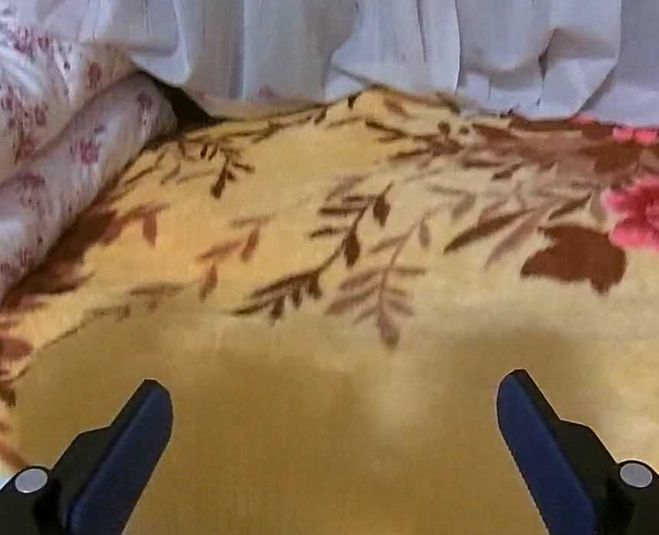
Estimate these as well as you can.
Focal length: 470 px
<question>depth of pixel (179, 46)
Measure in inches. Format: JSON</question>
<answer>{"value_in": 24.2}</answer>
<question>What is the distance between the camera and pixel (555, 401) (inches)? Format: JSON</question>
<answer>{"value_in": 9.7}</answer>
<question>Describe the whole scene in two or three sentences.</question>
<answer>A yellow blanket with brown leaves and pink flowers is spread across most of the view, with white gathered cloth hanging behind it. On the left is a pale, puffy fabric item with a small pinkish floral print. Two dark gripper fingers with blue inner pads reach in from the bottom corners, with nothing between them but the blanket.</answer>
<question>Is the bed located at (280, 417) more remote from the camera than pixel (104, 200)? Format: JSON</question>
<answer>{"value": false}</answer>
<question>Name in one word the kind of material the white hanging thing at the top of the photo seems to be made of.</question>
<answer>Fabric</answer>
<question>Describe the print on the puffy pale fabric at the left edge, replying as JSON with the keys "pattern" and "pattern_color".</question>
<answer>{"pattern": "small floral", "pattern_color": "pinkish red"}</answer>
